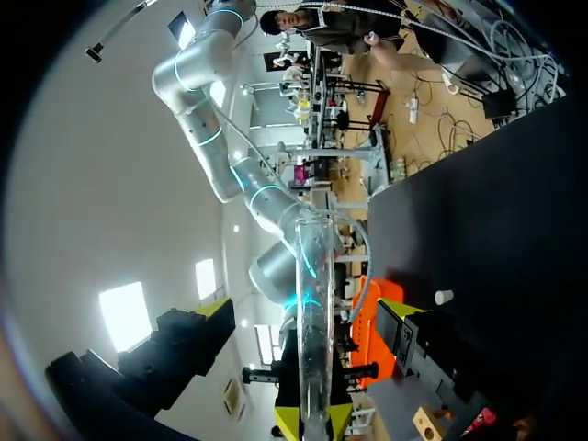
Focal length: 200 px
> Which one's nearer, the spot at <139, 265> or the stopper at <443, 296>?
the stopper at <443, 296>
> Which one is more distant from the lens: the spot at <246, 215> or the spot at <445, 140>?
the spot at <246, 215>
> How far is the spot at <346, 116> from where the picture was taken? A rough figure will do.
around 345 cm
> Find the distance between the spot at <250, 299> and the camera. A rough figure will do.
around 510 cm
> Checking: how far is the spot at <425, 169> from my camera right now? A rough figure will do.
around 30 cm
